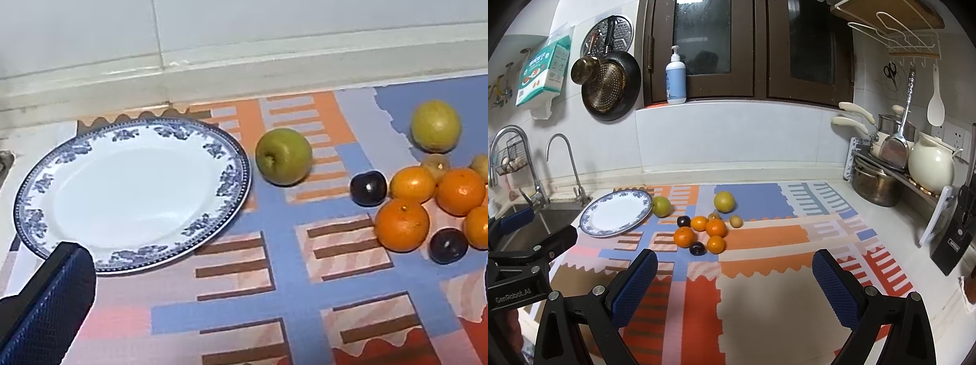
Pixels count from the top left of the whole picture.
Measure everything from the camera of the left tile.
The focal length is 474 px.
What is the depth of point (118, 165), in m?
0.437
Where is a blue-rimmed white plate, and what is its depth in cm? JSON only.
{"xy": [134, 191], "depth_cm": 40.5}
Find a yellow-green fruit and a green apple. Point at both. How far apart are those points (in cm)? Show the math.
Yellow-green fruit: pixel (435, 127), depth ≈ 42.3 cm
Green apple: pixel (285, 156), depth ≈ 39.1 cm
Gap across the image ≈ 14.0 cm
Depth gap = 42.3 - 39.1 = 3.2 cm
Distance = √(gap across the image² + depth gap²) = √(14.0² + 3.2²) = 14.4 cm
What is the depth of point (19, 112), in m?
0.515
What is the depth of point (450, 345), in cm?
25.7
